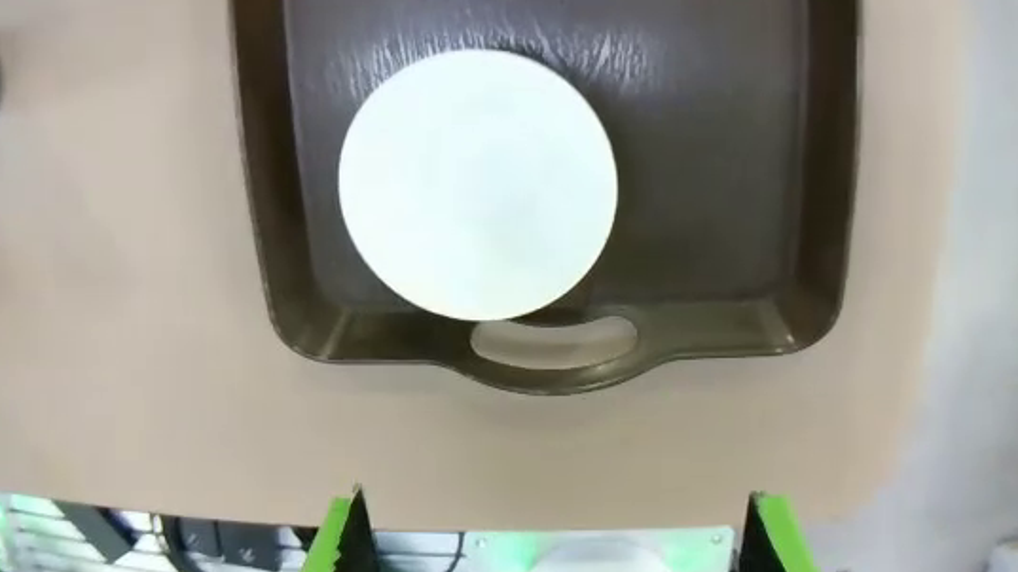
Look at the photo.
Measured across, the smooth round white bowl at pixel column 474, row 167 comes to 11.4 cm.
